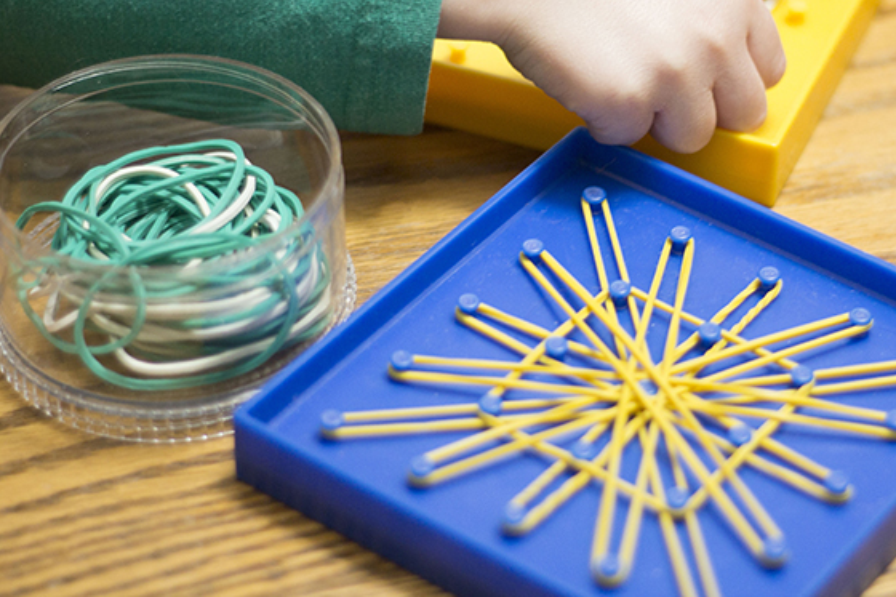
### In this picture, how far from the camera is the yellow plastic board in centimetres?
58.3 cm

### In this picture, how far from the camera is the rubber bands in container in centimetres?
46.6 cm

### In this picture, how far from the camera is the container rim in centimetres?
51.1 cm

